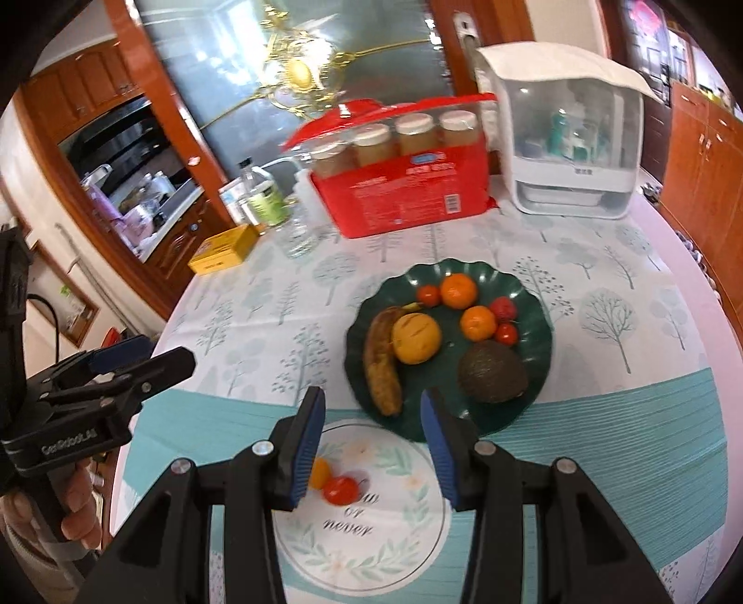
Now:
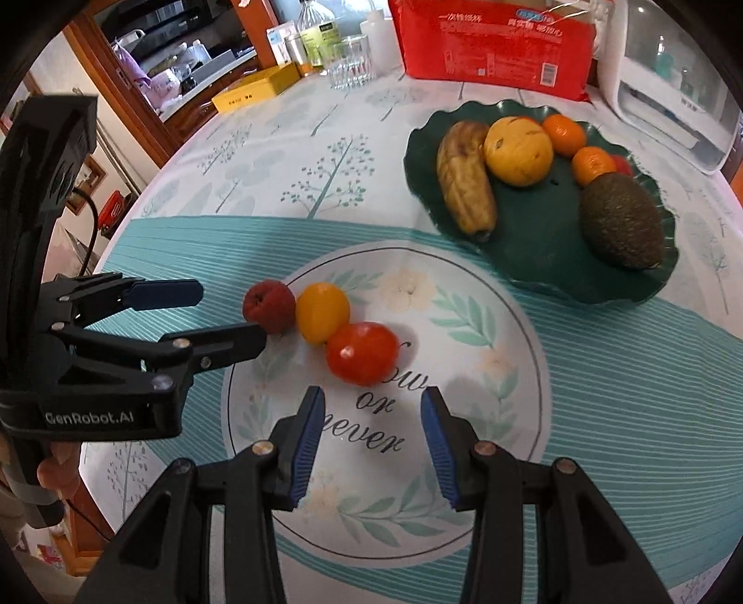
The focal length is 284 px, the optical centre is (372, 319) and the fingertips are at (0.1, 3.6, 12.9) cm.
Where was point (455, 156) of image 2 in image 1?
[371, 363]
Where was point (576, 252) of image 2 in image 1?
[460, 400]
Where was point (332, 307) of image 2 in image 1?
[320, 471]
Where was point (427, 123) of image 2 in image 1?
[357, 319]
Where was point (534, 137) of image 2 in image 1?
[420, 335]
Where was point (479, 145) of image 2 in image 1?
[388, 344]
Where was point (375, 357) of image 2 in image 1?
[347, 492]
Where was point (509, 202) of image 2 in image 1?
[415, 376]
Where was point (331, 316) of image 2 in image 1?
[322, 473]
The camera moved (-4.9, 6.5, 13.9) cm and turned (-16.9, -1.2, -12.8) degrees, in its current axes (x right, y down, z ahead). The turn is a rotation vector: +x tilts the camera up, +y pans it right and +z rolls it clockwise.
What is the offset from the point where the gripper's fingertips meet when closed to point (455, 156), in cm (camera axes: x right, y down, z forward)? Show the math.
Match in image 1: (371, 363)
Lens distortion: too large to triangulate
Depth ≈ 15.9 cm
Right of the camera ≈ 5.5 cm
Down from the camera ≈ -10.8 cm
Offset = (right, down, depth) - fingertips = (5.5, -10.8, 15.9) - (0.1, 3.6, 12.9) = (5.4, -14.4, 3.0) cm
Would closing now pinch that exact spot? no
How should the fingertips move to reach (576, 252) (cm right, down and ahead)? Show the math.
Match in image 1: (460, 400)
Lens distortion: too large to triangulate
Depth ≈ 15.1 cm
Right of the camera ≈ 13.7 cm
Down from the camera ≈ -4.6 cm
Offset = (right, down, depth) - fingertips = (13.7, -4.6, 15.1) - (0.1, 3.6, 12.9) = (13.6, -8.2, 2.2) cm
Would closing now pinch that exact spot? no
